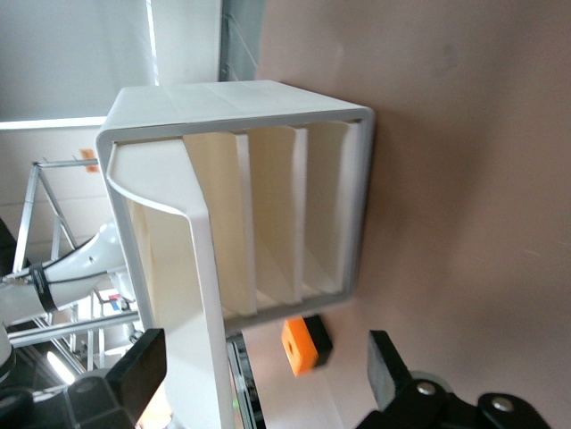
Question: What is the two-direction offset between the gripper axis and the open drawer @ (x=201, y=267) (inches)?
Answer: left by 1.9, up by 0.9

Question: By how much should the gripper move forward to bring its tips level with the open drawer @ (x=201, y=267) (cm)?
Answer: 6.6

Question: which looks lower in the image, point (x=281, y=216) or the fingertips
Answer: the fingertips

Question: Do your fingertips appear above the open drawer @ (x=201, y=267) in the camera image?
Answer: no

